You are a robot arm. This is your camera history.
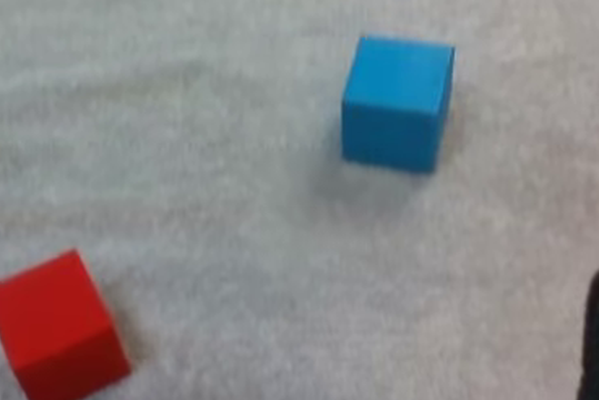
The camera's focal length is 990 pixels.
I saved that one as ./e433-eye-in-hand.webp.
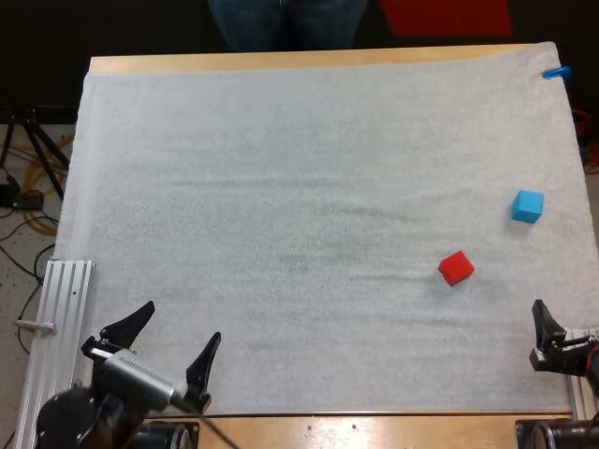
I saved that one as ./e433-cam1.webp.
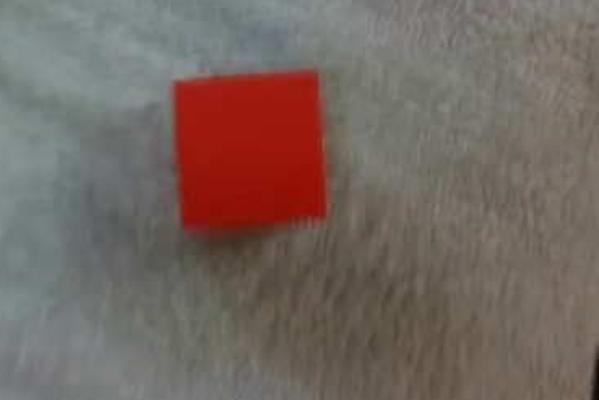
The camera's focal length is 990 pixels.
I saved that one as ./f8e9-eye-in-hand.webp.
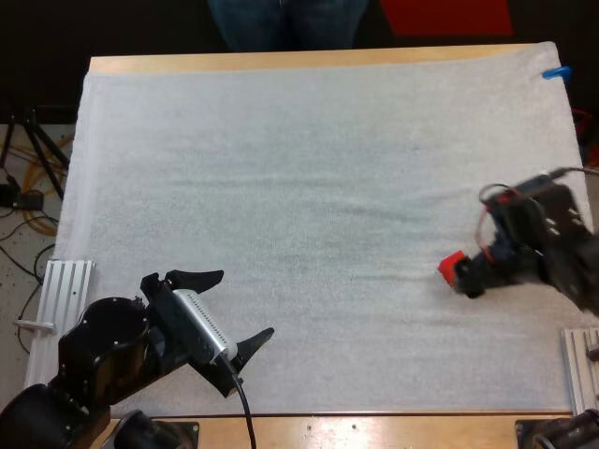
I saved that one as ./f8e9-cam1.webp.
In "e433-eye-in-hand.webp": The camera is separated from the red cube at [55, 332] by 0.35 meters.
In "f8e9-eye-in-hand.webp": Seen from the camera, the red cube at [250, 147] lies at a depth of 0.27 meters.
